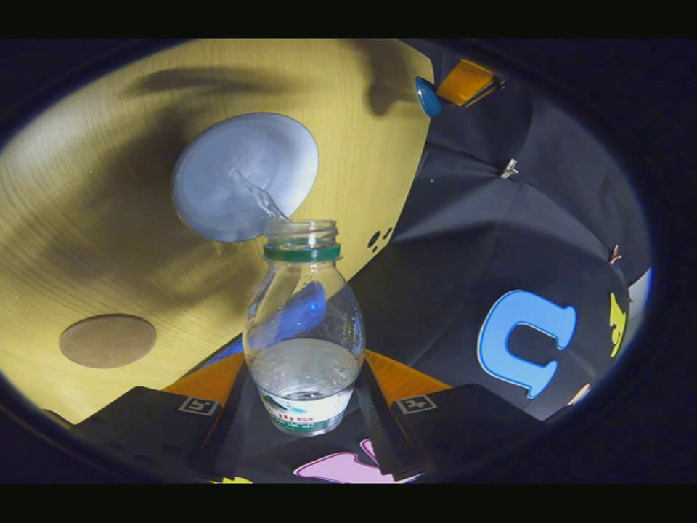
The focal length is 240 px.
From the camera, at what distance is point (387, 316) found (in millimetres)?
525

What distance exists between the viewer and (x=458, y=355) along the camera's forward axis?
1.384 ft

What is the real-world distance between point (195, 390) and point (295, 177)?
0.447 ft

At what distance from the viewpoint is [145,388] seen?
0.171 ft

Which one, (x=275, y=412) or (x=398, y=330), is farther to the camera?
(x=398, y=330)

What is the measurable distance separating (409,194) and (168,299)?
622mm

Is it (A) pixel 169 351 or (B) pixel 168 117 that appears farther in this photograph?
(A) pixel 169 351

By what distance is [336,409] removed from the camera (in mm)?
107

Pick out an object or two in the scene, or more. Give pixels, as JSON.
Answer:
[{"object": "water bottle", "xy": [303, 327]}, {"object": "open teacup", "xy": [245, 177]}, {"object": "coaster", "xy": [108, 339]}]

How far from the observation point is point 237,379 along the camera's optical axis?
89mm

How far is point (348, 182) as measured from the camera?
0.282 m

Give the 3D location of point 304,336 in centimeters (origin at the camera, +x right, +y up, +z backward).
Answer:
(-1.8, -3.6, -9.0)

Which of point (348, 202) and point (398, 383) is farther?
point (348, 202)

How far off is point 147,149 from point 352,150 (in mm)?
221

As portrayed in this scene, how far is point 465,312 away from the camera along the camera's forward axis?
452 millimetres

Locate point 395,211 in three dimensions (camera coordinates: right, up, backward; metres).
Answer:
(0.118, 0.139, -0.545)

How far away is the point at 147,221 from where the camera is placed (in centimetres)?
9.6

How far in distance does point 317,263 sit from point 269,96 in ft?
0.442
